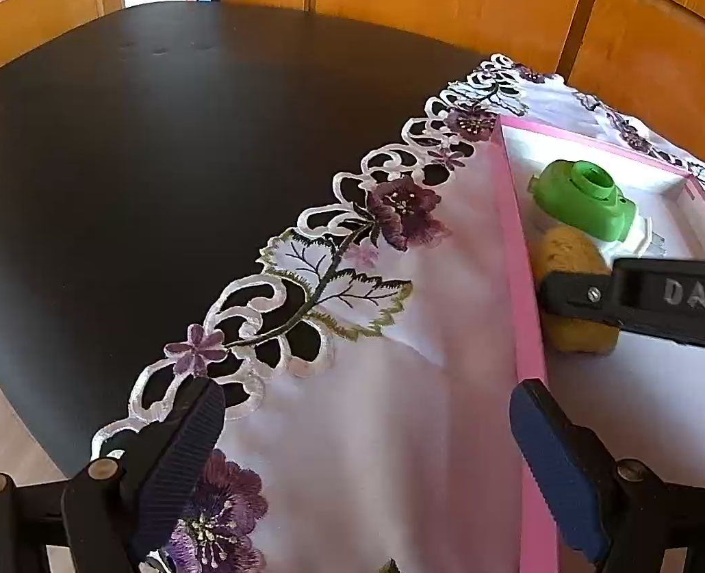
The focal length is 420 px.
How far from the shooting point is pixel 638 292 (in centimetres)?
9.3

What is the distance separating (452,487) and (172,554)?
0.341ft

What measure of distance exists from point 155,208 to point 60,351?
0.334 feet

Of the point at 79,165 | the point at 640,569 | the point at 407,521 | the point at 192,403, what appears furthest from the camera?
the point at 79,165

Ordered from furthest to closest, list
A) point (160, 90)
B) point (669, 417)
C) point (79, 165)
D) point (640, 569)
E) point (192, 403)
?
point (160, 90)
point (79, 165)
point (669, 417)
point (192, 403)
point (640, 569)

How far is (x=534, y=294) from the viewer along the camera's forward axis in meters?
0.164

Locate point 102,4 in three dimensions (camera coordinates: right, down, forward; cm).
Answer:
(-101.9, -110.7, 117.7)

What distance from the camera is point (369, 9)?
0.494 m

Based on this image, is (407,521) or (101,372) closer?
(407,521)

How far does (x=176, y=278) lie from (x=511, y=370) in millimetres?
161

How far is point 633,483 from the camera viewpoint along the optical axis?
0.207 feet

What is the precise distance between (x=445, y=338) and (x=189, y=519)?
12.8 cm

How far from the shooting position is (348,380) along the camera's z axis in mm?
164

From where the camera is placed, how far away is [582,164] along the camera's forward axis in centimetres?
20.8

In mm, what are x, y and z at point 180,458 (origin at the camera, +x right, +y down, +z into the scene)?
(-38, 39, 83)

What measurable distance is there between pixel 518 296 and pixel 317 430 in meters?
0.101

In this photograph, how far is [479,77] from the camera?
0.376 metres

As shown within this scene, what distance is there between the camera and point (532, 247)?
7.79 inches

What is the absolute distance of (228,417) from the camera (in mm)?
150

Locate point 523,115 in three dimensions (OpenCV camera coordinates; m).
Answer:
(0.151, -0.150, 0.327)

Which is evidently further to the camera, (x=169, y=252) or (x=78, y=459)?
(x=169, y=252)

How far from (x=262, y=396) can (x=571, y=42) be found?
51.4cm

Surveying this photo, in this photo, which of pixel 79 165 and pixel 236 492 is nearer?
pixel 236 492
